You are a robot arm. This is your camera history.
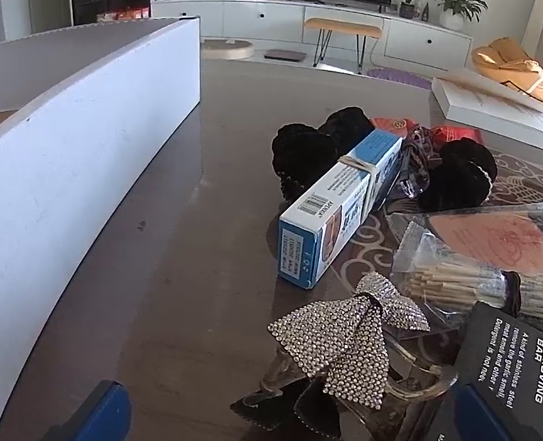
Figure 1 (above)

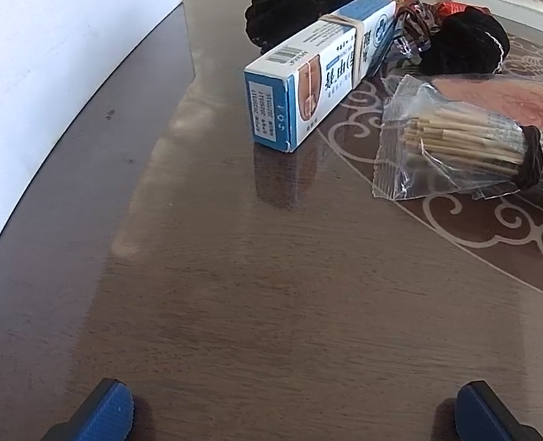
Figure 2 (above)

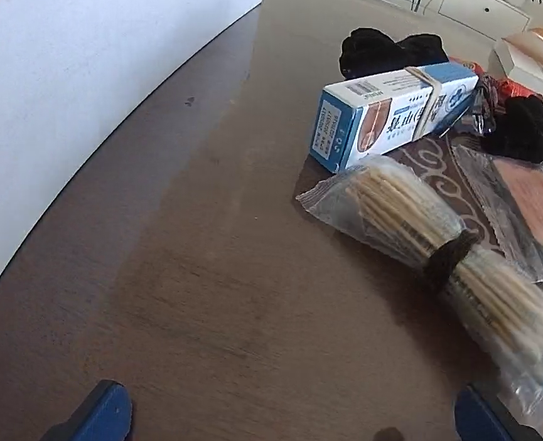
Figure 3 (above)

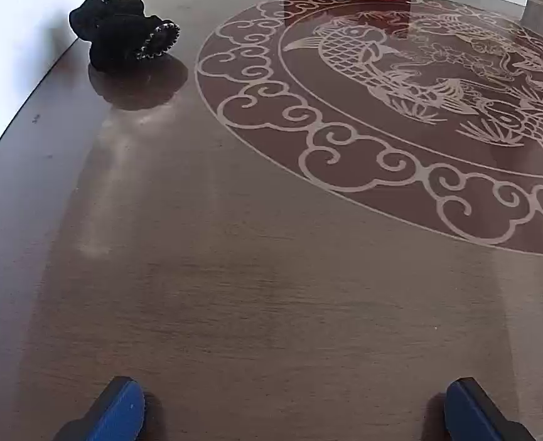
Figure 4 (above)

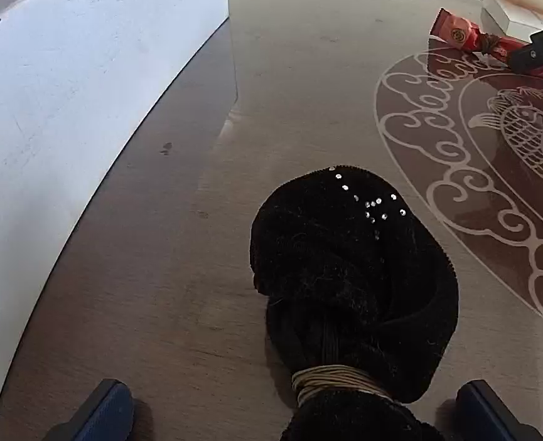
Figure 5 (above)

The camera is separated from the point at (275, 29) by 32.2 centimetres.
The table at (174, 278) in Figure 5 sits 14.3 centimetres from the camera.
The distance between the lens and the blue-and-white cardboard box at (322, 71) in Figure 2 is 17.7 centimetres.
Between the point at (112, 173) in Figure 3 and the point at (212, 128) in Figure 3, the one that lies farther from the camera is the point at (212, 128) in Figure 3.
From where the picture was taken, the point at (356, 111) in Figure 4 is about 20.0 centimetres away.
